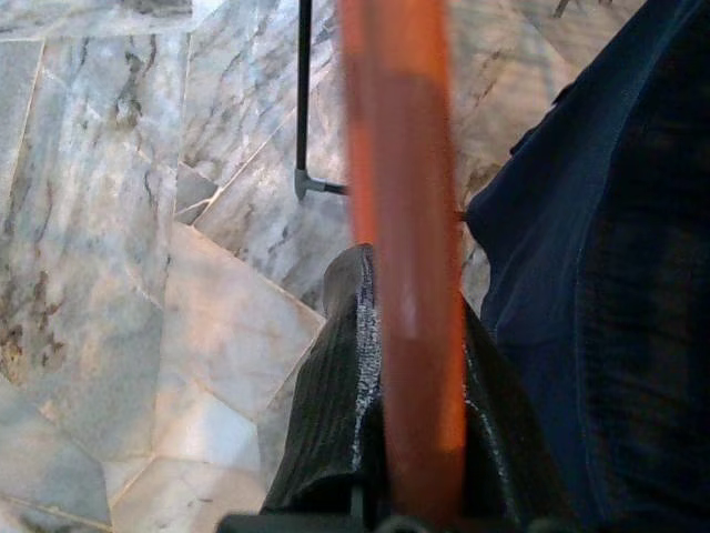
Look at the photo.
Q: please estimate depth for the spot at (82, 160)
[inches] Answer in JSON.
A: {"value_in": 33.6}
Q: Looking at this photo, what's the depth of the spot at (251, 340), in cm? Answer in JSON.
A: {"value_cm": 75.9}
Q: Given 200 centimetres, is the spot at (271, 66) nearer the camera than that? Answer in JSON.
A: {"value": true}
